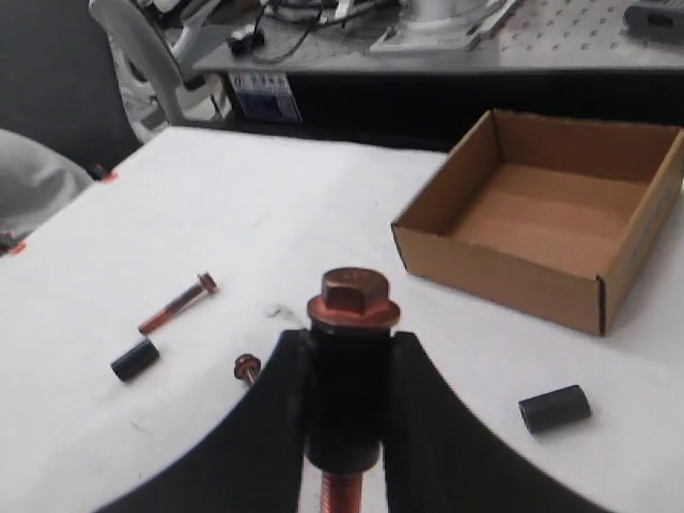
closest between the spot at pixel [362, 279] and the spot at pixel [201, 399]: the spot at pixel [362, 279]
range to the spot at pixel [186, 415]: 14.5 inches
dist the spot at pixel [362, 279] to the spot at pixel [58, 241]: 24.5 inches
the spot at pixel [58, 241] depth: 24.6 inches
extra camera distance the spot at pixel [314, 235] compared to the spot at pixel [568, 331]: 6.1 inches
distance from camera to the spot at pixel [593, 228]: 15.1 inches
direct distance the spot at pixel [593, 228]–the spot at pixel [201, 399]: 12.2 inches
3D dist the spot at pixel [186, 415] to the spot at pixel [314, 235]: 7.4 inches
